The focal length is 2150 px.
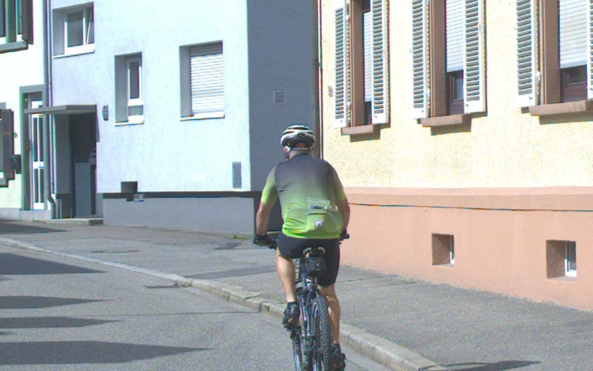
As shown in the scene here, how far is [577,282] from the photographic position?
1834cm

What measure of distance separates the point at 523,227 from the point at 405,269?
4192 millimetres

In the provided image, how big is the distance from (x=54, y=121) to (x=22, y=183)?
77.2 inches

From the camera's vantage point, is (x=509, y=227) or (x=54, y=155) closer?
(x=509, y=227)

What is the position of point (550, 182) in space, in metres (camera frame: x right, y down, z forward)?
(2.29, -0.02, 19.36)

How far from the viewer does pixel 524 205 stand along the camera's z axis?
19834 millimetres

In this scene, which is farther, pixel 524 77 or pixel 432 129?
pixel 432 129

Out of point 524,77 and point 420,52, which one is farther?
point 420,52

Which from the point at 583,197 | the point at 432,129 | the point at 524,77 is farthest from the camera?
the point at 432,129

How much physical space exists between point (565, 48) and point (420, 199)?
475 cm

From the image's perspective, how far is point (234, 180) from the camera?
39540 mm

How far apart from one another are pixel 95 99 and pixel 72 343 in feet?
90.0

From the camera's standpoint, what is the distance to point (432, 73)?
2297 cm

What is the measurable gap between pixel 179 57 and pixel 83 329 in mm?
22274

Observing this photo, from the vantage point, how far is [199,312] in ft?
70.0

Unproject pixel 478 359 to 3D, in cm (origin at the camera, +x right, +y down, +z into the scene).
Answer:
(128, 122, 1512)

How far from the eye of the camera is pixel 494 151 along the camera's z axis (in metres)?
21.0

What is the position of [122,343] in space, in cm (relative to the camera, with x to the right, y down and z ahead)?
(-146, 131, 1811)

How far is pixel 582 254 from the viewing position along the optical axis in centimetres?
1876

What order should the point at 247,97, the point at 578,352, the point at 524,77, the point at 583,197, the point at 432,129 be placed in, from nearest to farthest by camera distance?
the point at 578,352
the point at 583,197
the point at 524,77
the point at 432,129
the point at 247,97

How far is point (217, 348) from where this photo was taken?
17564 mm

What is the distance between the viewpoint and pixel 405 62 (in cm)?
2410

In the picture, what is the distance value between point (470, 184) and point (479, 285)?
3.67 feet
